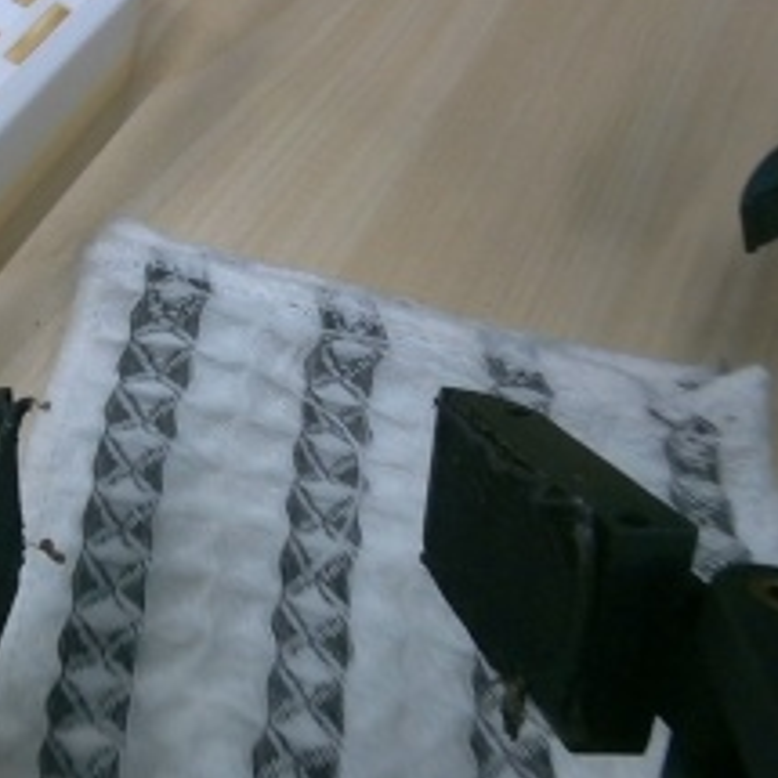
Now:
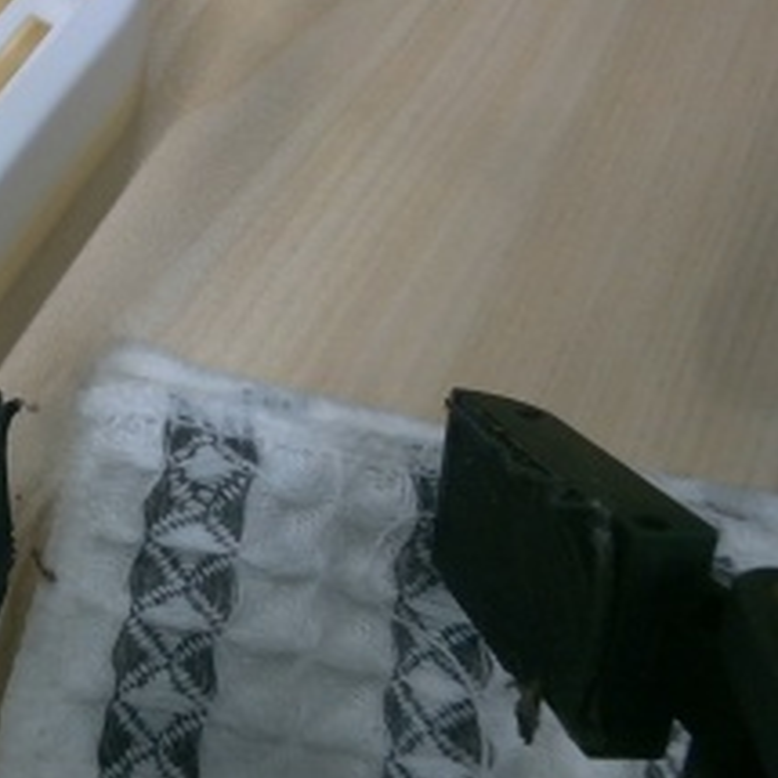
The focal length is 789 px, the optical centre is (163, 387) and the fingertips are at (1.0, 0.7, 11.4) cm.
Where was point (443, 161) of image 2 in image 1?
[353, 120]
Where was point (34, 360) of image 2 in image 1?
[50, 239]
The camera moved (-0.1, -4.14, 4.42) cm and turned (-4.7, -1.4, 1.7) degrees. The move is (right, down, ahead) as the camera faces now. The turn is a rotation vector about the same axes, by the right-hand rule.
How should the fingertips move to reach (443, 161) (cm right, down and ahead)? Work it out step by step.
Match in image 1: (353, 120)
Lens distortion: small
Corrected for the turn = (353, 120) rotated by (4.7, 1.4, -1.7) degrees = (371, 38)
Disparity in y = 38 - 161 = -123 px
Pixels from centre = 38 - 387 = -349 px
Depth = (focal length × move down - pixels from centre × move ahead) / disparity = (789 × (-4.14) - (-349) × 4.42) / (-123) = (-3266.46 - (-1542.58)) / (-123) = -1723.88 / (-123) = 14.0 cm
Right of the camera = (x - centre x) × depth / focal length = (443 - 163) × 14.0 / 789 = 5.0 cm
Down from the camera = (y - centre y) × depth / focal length = (161 - 387) × 14.0 / 789 = -4.0 cm
Offset = (right, down, depth) - fingertips = (5.0, -4.0, 14.0) - (1.0, 0.7, 11.4) = (4.0, -4.7, 2.6) cm
Between the fingers? no
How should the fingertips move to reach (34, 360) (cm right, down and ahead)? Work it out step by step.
Match in image 1: (50, 239)
Lens distortion: small
Corrected for the turn = (50, 239) rotated by (4.7, 1.4, -1.7) degrees = (62, 175)
Disparity in y = 175 - 360 = -185 px
Pixels from centre = 175 - 387 = -212 px
Depth = (focal length × move down - pixels from centre × move ahead) / disparity = (789 × (-4.14) - (-212) × 4.42) / (-185) = (-3266.46 - (-937.04)) / (-185) = -2329.42 / (-185) = 12.6 cm
Right of the camera = (x - centre x) × depth / focal length = (34 - 163) × 12.6 / 789 = -2.1 cm
Down from the camera = (y - centre y) × depth / focal length = (360 - 387) × 12.6 / 789 = -0.4 cm
Offset = (right, down, depth) - fingertips = (-2.1, -0.4, 12.6) - (1.0, 0.7, 11.4) = (-3.1, -1.1, 1.2) cm
Between the fingers? no
